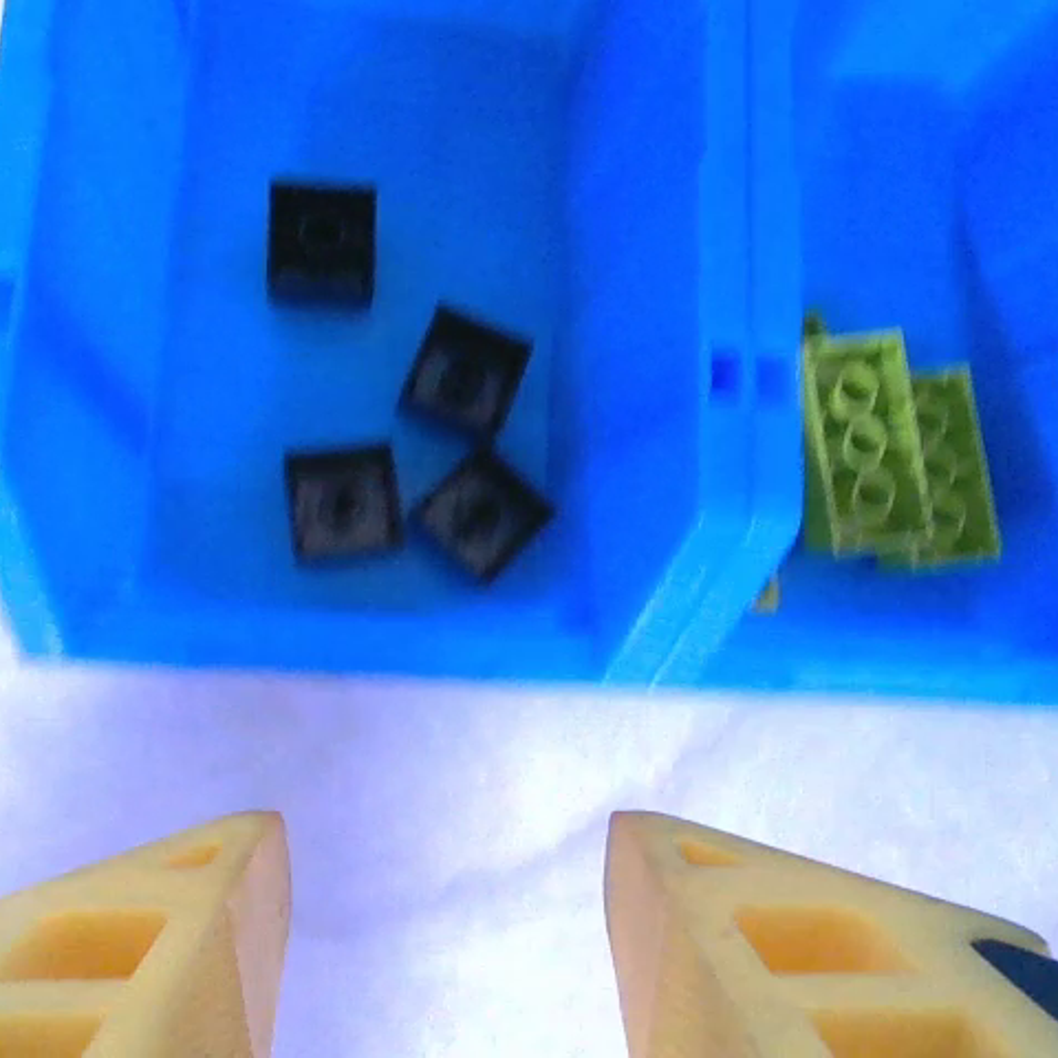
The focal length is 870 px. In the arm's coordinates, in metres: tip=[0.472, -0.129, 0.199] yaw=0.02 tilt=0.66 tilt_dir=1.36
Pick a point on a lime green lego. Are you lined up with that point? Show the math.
Lime green lego: at (865, 505)
Where the gripper would land if it went straight down: (342, 755)
Offset right in the image ≈ 0.154 m
Offset up in the image ≈ 0.073 m
Image right, in the arm's axes = (cos(yaw), sin(yaw)) = (cos(0.02), sin(0.02)) = (1.000, 0.020)
Image up, in the arm's axes = (-sin(yaw), cos(yaw)) = (-0.020, 1.000)
Move = offset right · image right + offset up · image up = 0.154 · (1.000, 0.020) + 0.073 · (-0.020, 1.000) = (0.153, 0.076) m
Target = tip + move = (0.472, -0.129) + (0.153, 0.076) = (0.625, -0.053) m
Length of the move = √(0.153² + 0.076²) = 0.171 m
Lined up (within 0.02 m)? 0.171 ≥ 0.02, so no
